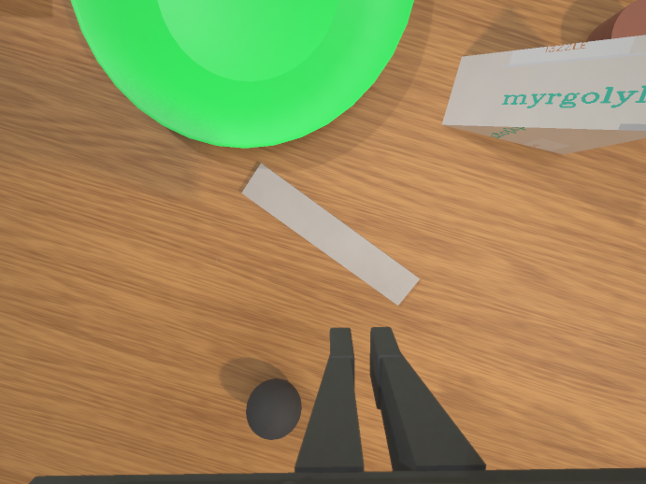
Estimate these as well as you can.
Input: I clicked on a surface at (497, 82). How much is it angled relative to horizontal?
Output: 41 deg
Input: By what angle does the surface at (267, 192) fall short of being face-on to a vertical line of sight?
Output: 0 deg
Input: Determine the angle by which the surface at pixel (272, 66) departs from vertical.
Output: 90 deg
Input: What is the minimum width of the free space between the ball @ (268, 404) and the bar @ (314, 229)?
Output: 9.3 cm
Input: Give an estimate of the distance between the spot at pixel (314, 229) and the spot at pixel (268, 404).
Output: 12.3 cm
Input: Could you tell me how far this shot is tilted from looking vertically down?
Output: 9 deg
